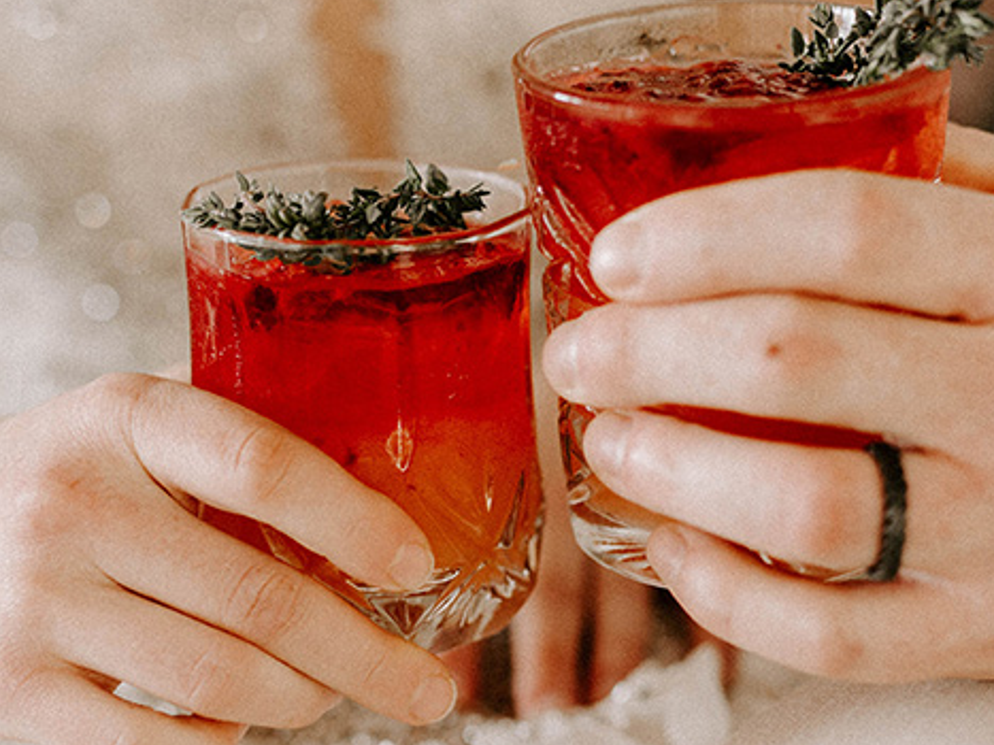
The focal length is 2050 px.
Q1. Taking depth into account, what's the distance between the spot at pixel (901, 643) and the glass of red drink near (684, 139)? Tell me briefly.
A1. Around 92 mm, point to point.

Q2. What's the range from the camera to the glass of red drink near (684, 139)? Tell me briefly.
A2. Maybe 334 mm.

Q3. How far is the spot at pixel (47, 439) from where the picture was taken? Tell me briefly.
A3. The camera is 374 mm from the spot at pixel (47, 439).

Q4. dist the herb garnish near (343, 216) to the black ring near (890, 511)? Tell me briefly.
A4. I get 107 mm.

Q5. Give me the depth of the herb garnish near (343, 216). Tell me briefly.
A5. The herb garnish near (343, 216) sits about 359 mm away.

